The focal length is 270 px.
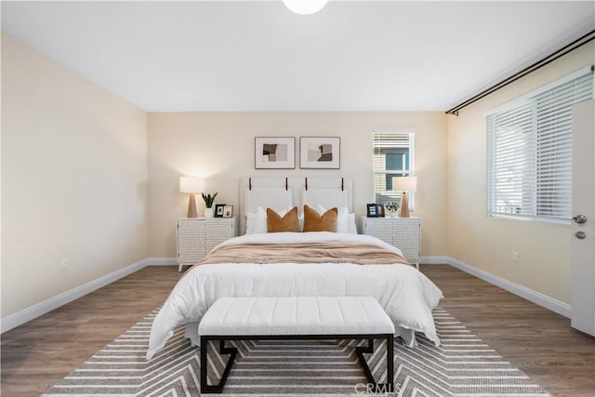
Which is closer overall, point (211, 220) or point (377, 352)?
point (377, 352)

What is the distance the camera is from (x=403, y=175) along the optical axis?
4621 mm

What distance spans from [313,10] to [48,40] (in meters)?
2.51

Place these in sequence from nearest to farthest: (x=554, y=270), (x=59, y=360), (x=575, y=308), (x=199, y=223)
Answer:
1. (x=59, y=360)
2. (x=575, y=308)
3. (x=554, y=270)
4. (x=199, y=223)

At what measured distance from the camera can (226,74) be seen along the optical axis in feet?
10.3

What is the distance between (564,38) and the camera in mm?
2465

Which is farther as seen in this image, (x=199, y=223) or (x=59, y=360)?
(x=199, y=223)

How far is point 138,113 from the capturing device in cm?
432

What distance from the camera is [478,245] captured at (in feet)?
12.7

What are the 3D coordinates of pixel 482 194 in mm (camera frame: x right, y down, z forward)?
(2600, -52, 3781)

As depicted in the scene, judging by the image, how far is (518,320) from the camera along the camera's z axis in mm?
2527

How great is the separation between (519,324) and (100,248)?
186 inches

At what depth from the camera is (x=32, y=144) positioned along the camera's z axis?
8.48 feet

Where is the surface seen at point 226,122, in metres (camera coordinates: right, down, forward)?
(-1.20, -1.28, 4.55)

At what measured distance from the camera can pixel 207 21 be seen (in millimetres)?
2209

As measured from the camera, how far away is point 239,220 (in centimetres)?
457

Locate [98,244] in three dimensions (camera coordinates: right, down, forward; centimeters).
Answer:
(-256, 60, 346)

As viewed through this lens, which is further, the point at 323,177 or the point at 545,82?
the point at 323,177

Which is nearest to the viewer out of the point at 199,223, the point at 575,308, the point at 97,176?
the point at 575,308

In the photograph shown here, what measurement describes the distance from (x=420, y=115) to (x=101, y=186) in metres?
4.91

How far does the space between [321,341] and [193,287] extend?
1092 millimetres

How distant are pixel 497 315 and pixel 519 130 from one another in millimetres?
2152

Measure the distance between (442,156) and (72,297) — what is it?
216 inches
